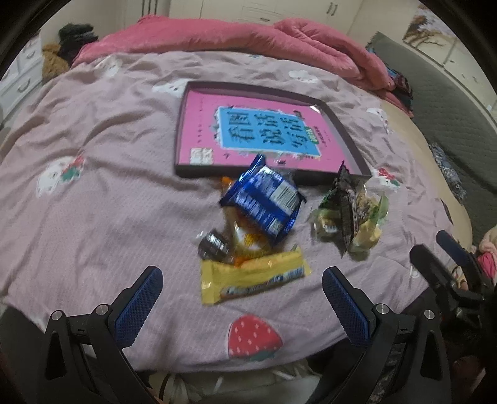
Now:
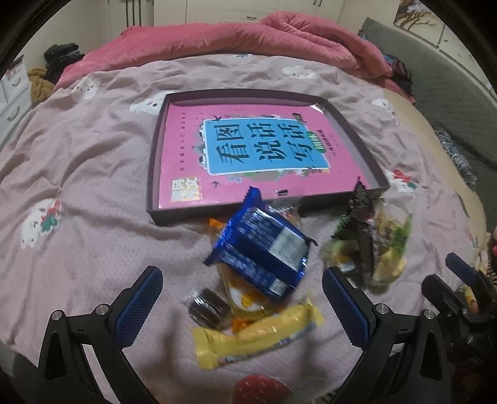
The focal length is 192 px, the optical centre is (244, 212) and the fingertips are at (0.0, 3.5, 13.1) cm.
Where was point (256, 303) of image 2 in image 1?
[256, 244]
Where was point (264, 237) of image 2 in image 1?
[266, 187]
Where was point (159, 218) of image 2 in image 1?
[182, 171]
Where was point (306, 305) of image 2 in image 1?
[297, 252]
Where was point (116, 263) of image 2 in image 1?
[138, 205]
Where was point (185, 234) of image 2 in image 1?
[201, 187]
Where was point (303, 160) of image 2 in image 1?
[299, 147]
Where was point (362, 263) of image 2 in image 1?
[343, 227]
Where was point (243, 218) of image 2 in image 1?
[253, 172]
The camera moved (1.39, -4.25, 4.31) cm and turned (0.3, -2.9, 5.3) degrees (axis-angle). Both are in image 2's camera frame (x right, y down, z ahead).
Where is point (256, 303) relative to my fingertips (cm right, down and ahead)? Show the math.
Same point in image 1: (256, 244)
Lens distortion: too large to triangulate
Depth by eye ≈ 13.9 cm
Right of the camera ≈ 0.9 cm
Down from the camera ≈ 7.1 cm
Offset = (right, down, depth) − fingertips = (0.9, 7.1, 13.9) − (0.0, 3.5, 13.1) = (0.9, 3.6, 0.8) cm
Would closing now pinch that exact spot? no
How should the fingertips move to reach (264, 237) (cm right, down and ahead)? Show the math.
Same point in image 1: (266, 187)
Lens distortion: small
Without the rotation = (266, 187) rotated by (-0.3, 2.9, -5.3) degrees = (273, 185)
Shift in y = 185 − 237 = -52 px
Pixels from centre = 185 − 212 = -27 px
Depth = (focal length × move down − pixels from centre × move ahead) / shift = (192 × (-4.25) − (-27) × 4.31) / (-52) = (-816 − (-116.37)) / (-52) = -699.63 / (-52) = 13.5 cm
Right of the camera = (x − centre x) × depth / focal length = (264 − 244) × 13.5 / 192 = 1.4 cm
Down from the camera = (y − centre y) × depth / focal length = (237 − 212) × 13.5 / 192 = 1.8 cm
Offset = (right, down, depth) − fingertips = (1.4, 1.8, 13.5) − (0.0, 3.5, 13.1) = (1.4, -1.7, 0.4) cm
Would closing now pinch that exact spot? maybe
